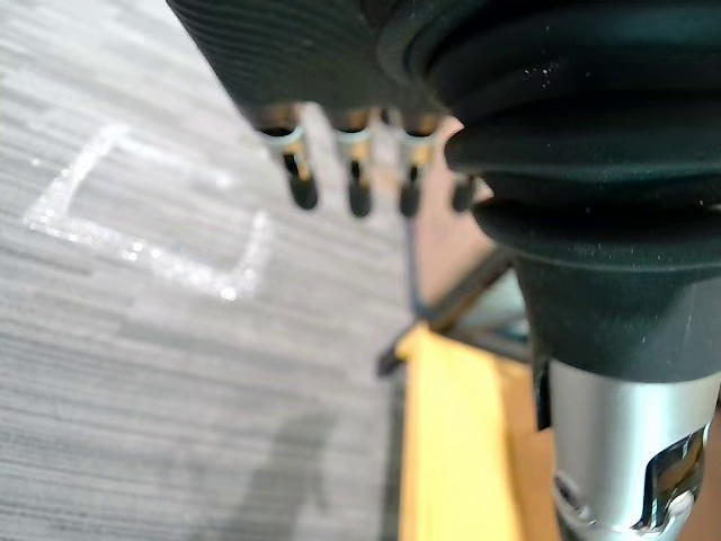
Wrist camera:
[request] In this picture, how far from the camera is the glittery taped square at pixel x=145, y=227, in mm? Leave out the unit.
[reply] 683
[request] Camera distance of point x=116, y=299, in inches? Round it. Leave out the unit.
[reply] 23
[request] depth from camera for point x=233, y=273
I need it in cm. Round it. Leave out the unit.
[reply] 71
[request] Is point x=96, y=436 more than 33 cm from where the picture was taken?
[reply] Yes
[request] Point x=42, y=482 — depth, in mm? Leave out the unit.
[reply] 421
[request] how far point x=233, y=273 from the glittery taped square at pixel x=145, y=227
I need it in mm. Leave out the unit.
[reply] 190
